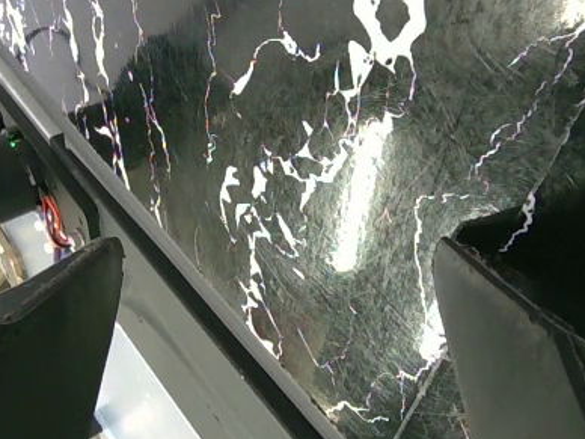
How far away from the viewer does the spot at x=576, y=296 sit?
Roughly 12.8 centimeters
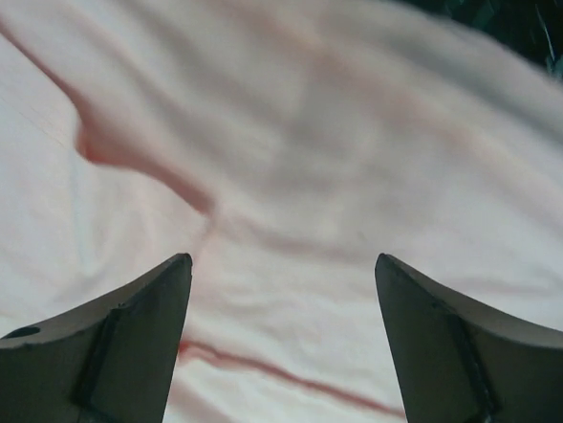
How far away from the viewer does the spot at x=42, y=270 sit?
Roughly 22.9 centimeters
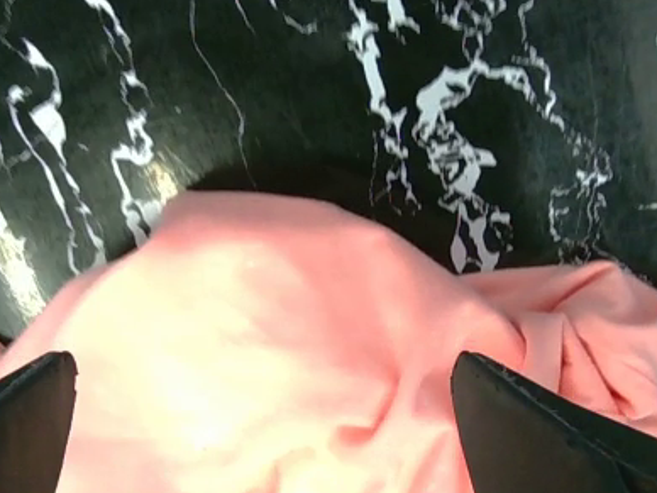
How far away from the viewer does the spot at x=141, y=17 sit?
Roughly 27.7 centimeters
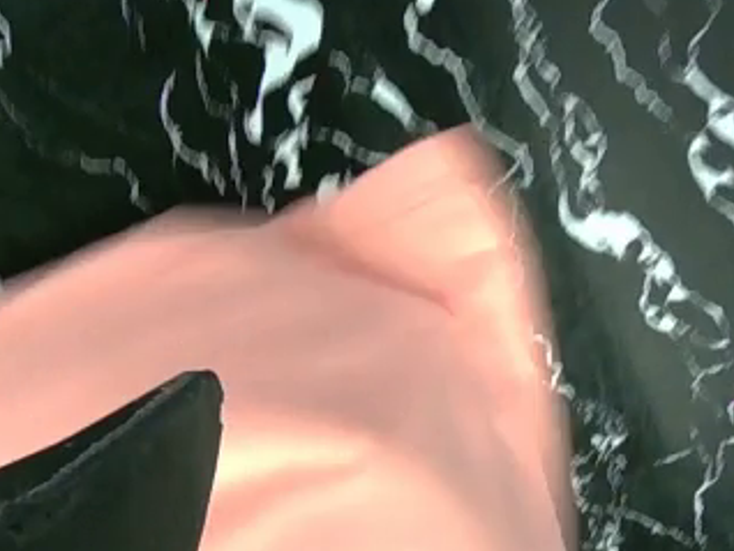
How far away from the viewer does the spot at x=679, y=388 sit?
Roughly 34.1 centimeters
